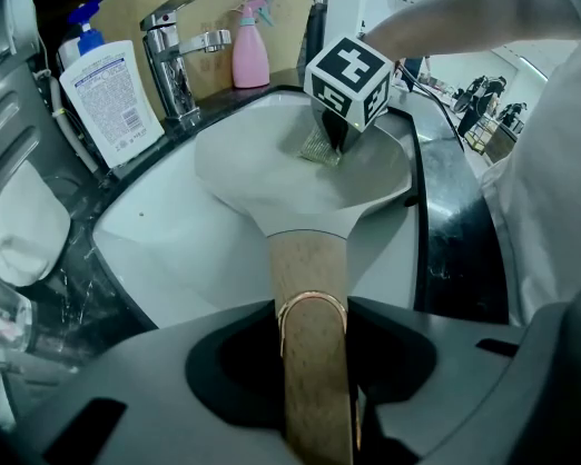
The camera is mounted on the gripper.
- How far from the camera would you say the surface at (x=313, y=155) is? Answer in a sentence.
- Along the camera's viewing axis, the surface at (x=313, y=155) is 0.299 metres out.
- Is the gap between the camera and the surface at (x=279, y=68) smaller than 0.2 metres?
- Nope.
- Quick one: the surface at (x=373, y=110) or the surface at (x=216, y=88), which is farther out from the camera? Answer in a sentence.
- Of the surface at (x=216, y=88) and the surface at (x=373, y=110), the more remote from the camera is the surface at (x=216, y=88).
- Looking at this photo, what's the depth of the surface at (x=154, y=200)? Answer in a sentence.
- In this image, the depth of the surface at (x=154, y=200) is roughly 0.190 metres.
